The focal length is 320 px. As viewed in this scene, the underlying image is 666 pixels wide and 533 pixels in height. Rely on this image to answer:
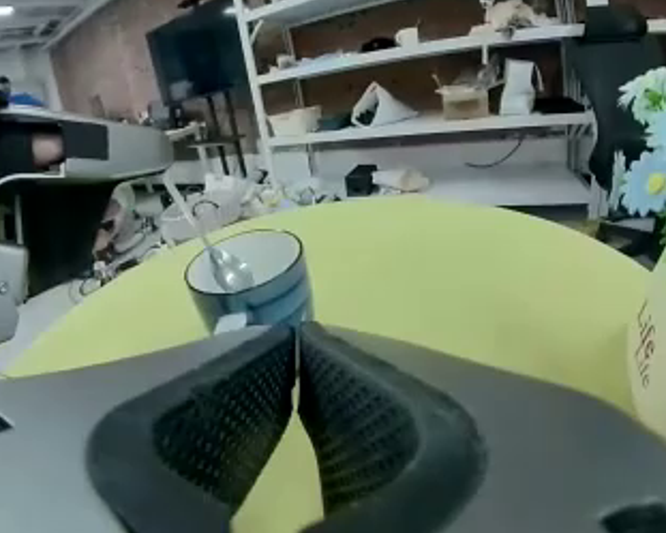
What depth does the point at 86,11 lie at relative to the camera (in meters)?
2.770

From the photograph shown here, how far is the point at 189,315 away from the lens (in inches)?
13.95

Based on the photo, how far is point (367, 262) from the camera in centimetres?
41.6

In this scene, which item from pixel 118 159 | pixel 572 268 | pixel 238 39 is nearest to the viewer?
pixel 118 159

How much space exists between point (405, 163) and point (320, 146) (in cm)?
80.0

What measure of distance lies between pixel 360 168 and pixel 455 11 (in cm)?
136.4

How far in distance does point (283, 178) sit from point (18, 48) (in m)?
5.450

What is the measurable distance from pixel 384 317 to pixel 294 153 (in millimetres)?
2832

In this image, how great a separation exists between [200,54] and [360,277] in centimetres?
294.9

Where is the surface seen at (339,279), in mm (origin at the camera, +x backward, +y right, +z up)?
(-392, 8, -15)

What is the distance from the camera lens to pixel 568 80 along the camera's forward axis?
1752 mm

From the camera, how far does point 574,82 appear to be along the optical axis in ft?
5.675

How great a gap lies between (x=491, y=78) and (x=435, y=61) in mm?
654

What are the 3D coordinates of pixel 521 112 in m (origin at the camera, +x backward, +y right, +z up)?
(-1.529, 1.060, 0.769)

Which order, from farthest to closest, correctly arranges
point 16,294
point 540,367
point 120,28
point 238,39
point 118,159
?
1. point 120,28
2. point 238,39
3. point 540,367
4. point 118,159
5. point 16,294

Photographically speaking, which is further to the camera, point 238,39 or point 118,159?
point 238,39

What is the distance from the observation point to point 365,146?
2623 millimetres

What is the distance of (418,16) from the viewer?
6.247 feet

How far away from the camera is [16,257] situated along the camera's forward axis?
0.110 m

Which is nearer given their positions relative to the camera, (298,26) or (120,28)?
(298,26)

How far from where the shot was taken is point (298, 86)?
252.4 cm

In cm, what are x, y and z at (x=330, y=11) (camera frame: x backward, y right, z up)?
(-199.7, 3.2, 194.2)

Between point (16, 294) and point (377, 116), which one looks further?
point (377, 116)
